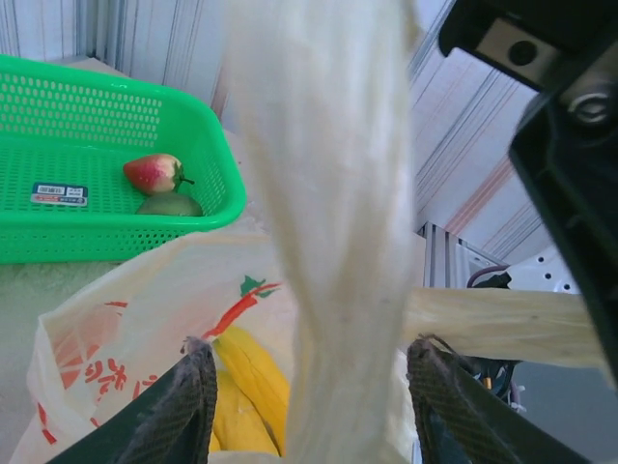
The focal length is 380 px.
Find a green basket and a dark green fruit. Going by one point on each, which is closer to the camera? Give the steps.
Green basket: at (73, 125), depth ≈ 48.8 cm
Dark green fruit: at (170, 203), depth ≈ 42.0 cm
Compare the depths: 42.0 < 48.8
Closer: dark green fruit
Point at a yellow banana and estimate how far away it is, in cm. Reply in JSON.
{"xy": [238, 427], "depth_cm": 32.3}
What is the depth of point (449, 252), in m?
0.70
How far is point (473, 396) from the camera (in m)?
0.07
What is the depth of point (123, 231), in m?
0.36
